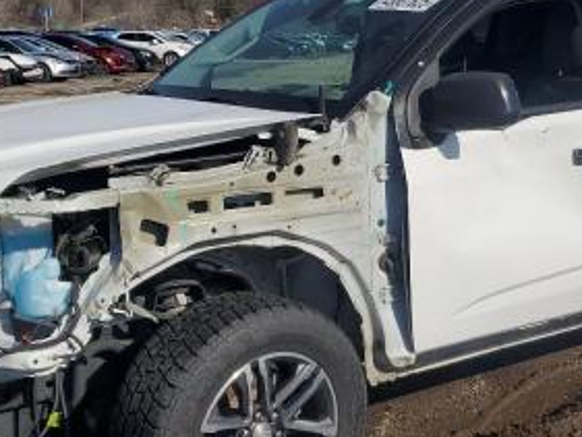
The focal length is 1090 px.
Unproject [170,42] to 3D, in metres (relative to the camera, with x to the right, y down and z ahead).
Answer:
(-5.18, -7.66, 48.22)

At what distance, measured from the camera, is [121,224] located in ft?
11.1

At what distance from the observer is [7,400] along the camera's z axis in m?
3.48

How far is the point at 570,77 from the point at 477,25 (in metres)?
0.48

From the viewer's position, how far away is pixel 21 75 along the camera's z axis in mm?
33344

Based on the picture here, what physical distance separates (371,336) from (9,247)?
1332 mm

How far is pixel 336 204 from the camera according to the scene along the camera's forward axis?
3.77 m

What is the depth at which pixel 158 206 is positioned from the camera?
3.43 m

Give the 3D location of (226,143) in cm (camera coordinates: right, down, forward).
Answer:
(-22, -26, 382)

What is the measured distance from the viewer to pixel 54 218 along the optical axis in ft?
11.2

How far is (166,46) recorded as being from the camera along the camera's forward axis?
4677 centimetres

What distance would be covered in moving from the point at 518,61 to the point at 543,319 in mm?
1157

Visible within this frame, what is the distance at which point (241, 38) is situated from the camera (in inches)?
203

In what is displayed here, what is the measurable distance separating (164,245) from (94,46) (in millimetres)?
39579

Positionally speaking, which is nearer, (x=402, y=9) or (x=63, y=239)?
(x=63, y=239)

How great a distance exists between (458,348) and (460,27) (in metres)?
1.24

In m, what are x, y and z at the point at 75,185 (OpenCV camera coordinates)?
(-0.68, -0.10, 3.52)

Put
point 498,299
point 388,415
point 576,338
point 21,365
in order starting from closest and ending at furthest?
1. point 21,365
2. point 498,299
3. point 388,415
4. point 576,338

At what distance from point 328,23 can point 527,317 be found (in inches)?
59.4

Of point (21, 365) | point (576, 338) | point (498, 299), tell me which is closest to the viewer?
point (21, 365)

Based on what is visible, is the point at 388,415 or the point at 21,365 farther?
the point at 388,415

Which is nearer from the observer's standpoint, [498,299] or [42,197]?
[42,197]

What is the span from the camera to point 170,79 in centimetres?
504
